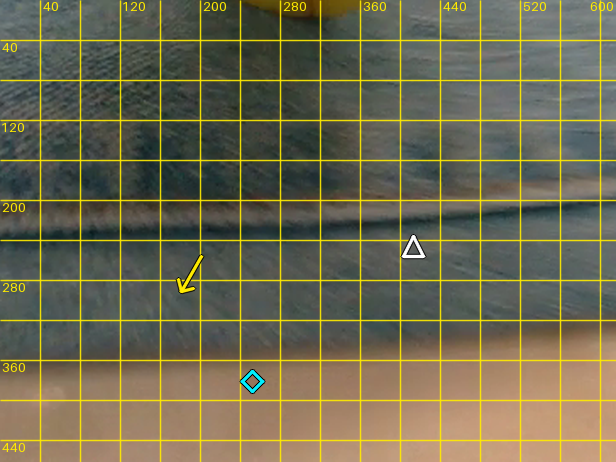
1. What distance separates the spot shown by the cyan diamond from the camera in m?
Roughly 0.064 m
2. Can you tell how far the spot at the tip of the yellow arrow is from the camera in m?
Roughly 0.069 m
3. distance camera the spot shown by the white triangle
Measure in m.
Roughly 0.073 m
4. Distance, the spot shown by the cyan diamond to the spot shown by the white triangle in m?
Roughly 0.023 m
